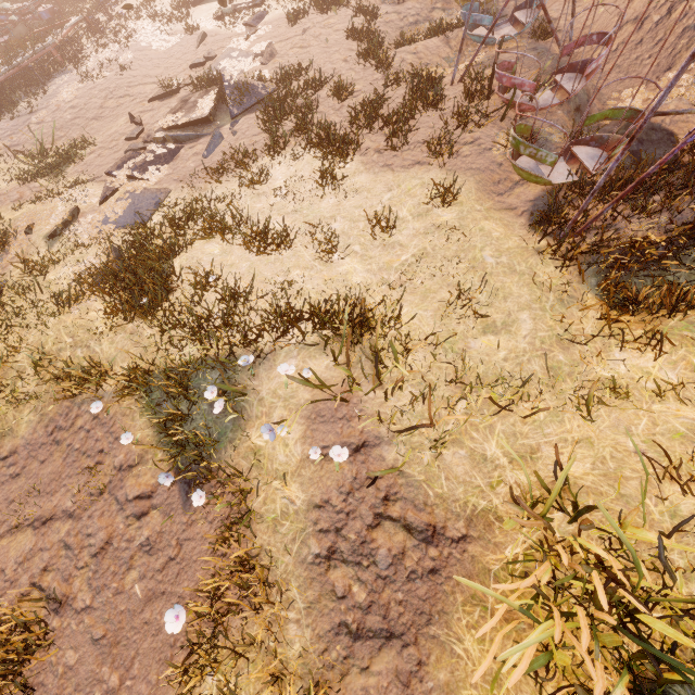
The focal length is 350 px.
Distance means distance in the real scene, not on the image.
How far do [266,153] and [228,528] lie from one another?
8.59 meters

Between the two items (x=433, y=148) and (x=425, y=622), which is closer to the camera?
(x=425, y=622)

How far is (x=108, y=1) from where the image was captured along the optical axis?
1758 cm

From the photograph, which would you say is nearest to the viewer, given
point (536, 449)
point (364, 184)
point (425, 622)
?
point (425, 622)

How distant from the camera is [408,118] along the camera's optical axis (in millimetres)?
8789

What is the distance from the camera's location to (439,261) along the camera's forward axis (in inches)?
255

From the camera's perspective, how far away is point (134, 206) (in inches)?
369

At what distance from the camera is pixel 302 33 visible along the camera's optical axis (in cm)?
1249

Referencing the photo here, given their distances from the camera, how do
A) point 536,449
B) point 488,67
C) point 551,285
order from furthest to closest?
point 488,67 → point 551,285 → point 536,449

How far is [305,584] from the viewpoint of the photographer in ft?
13.6

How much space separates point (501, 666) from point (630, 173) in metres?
7.88

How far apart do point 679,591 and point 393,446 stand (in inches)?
116

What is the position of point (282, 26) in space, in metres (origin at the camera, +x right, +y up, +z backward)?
(-2.45, 12.19, -13.20)

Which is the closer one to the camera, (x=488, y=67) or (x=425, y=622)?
(x=425, y=622)

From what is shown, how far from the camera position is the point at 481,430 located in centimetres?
485

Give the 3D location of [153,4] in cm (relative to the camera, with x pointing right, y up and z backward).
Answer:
(-914, 1616, -1639)

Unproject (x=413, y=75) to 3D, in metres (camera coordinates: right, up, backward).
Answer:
(1.80, 7.44, -9.51)

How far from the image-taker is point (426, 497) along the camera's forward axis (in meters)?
4.32

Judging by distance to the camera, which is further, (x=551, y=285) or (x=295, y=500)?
(x=551, y=285)

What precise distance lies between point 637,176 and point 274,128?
28.7 ft

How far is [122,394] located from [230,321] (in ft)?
7.06

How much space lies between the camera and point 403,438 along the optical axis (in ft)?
14.9

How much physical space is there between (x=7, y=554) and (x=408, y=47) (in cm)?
1503
